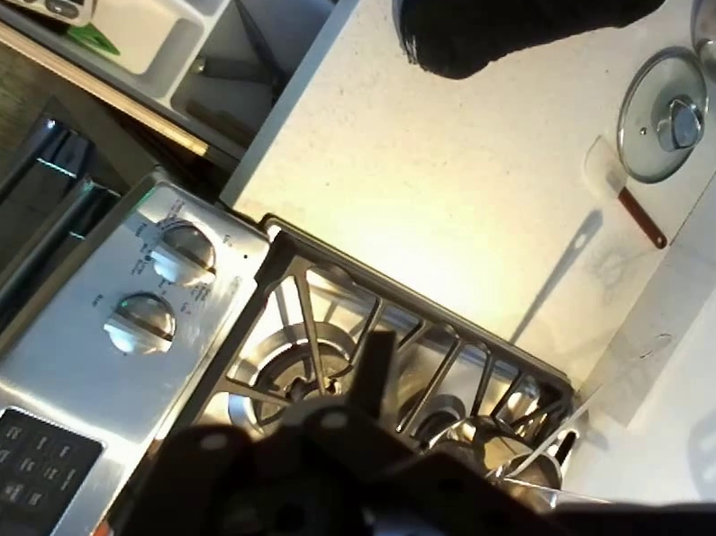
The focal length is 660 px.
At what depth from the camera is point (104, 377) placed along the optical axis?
599 mm

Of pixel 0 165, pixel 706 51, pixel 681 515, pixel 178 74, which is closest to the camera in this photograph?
pixel 681 515

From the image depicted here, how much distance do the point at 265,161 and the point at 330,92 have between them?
87 millimetres

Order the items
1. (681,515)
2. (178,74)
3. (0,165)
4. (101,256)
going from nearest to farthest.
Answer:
(681,515) → (101,256) → (178,74) → (0,165)

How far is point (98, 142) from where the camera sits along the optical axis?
0.719 meters

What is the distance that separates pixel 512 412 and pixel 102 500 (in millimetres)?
526

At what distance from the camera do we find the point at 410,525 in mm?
89

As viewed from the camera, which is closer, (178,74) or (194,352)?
(194,352)

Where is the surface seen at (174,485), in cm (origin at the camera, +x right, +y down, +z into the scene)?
(-2.7, 3.2, 10.2)

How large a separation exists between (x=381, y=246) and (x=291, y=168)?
0.441ft

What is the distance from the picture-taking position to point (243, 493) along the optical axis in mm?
106

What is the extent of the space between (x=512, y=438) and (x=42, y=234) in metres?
0.563

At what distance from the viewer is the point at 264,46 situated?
0.700m

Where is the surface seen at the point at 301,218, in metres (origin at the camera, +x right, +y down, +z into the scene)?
(-0.052, -0.047, 0.642)

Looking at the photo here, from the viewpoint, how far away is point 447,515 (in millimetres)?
85

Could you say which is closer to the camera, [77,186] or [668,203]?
[77,186]

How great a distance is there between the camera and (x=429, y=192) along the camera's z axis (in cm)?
70.5

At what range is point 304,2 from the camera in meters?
0.699

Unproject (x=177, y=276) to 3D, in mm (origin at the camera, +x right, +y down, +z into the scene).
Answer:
(-152, 8, 593)

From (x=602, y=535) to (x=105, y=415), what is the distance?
1.917ft

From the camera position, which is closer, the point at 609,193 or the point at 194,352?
the point at 194,352

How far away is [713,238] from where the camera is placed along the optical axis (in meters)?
0.926

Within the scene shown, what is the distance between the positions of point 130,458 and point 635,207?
2.285 feet
